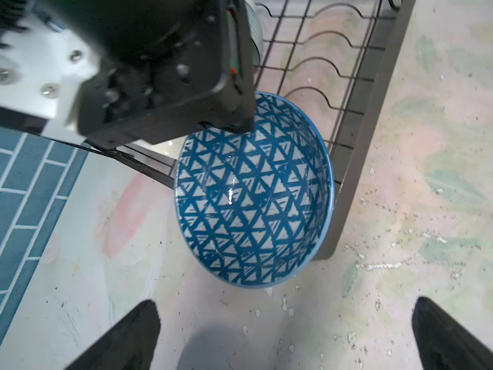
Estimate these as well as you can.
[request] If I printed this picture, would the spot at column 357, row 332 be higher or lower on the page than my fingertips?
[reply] Lower.
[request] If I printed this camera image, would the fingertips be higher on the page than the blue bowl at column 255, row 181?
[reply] No.
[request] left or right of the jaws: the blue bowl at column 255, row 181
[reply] Left.
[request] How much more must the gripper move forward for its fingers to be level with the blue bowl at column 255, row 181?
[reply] 10.2cm.
